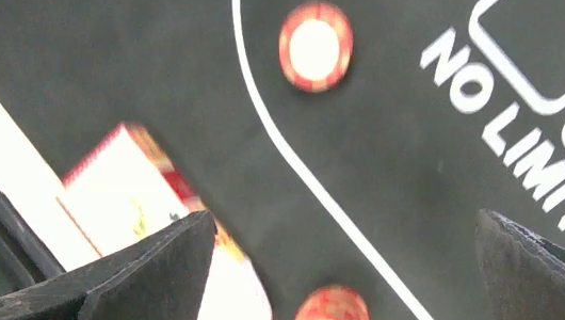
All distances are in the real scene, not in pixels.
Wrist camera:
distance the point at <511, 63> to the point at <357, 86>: 0.086 meters
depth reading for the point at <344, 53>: 0.250 meters
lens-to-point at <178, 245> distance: 0.122 meters
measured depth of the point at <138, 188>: 0.284 meters
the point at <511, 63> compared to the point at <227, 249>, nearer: The point at <511, 63>
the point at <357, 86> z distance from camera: 0.265 meters
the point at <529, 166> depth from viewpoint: 0.240 meters
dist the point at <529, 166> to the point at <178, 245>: 0.202 meters
